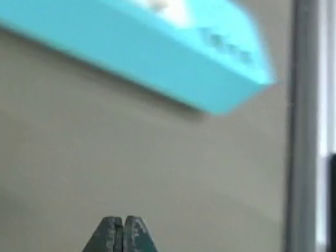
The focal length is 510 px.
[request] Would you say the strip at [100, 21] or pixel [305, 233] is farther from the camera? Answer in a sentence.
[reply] Comparing pixel [305, 233] and the strip at [100, 21], the more distant object is pixel [305, 233].
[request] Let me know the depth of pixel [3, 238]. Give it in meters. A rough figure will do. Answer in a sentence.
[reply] Pixel [3, 238] lies at roughly 0.17 meters from the camera.
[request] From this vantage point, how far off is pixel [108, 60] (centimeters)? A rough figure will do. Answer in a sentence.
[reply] The camera sees pixel [108, 60] at a depth of 21 centimeters.
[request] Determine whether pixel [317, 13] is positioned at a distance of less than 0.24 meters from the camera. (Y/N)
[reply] N
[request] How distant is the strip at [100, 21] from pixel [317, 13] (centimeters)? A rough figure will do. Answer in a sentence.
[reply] The real-world distance between pixel [317, 13] and the strip at [100, 21] is approximately 27 centimeters.
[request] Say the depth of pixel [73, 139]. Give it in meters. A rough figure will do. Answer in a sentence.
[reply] The range from the camera to pixel [73, 139] is 0.20 meters.
